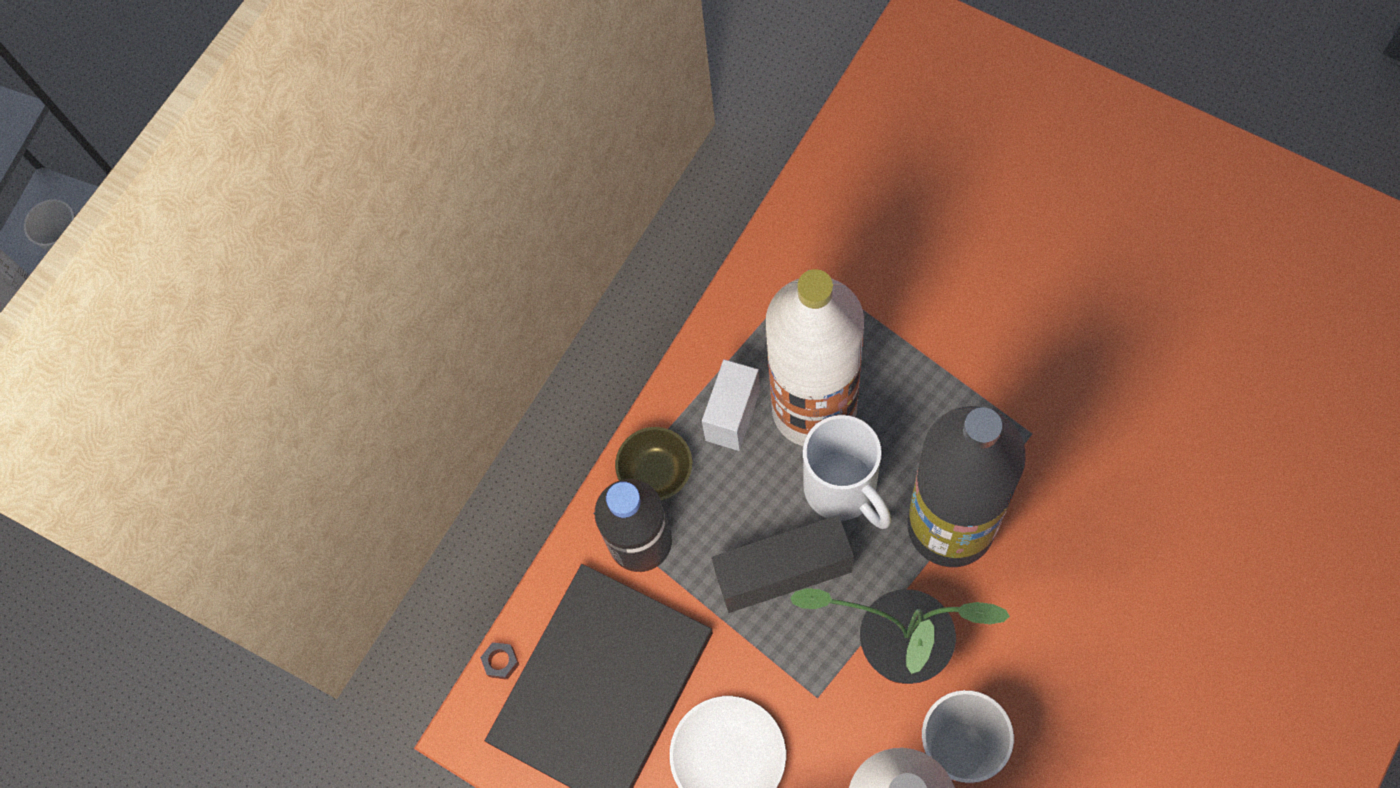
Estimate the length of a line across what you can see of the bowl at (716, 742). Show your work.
Physical size ≈ 10.7 cm
Edge pixels: (671, 742), (783, 742)
Apparent size = 783 - 671 = 112 px
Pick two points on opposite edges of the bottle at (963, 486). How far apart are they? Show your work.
Physical size ≈ 8.2 cm
Edge pixels: (917, 471), (1009, 502)
Apparent size = sqrt((1009 - 917)^2 + (502 - 471)^2) = 97 px
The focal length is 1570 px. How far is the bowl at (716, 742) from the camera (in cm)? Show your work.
Depth = focal length * physical size / apparent size = 1570 * 10.7 / 112 = 150.0 cm
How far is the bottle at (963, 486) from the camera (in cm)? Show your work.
Depth = focal length * physical size / apparent size = 1570 * 8.2 / 97 = 132.7 cm
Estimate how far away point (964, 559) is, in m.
1.53
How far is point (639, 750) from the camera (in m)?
1.49
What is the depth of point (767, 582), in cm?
149.7
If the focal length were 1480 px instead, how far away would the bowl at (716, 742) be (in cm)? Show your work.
Depth = focal length * physical size / apparent size = 1480 * 10.7 / 112 = 141.4 cm
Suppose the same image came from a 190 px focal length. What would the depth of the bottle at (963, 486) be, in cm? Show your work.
Depth = focal length * physical size / apparent size = 190 * 8.2 / 97 = 16.1 cm
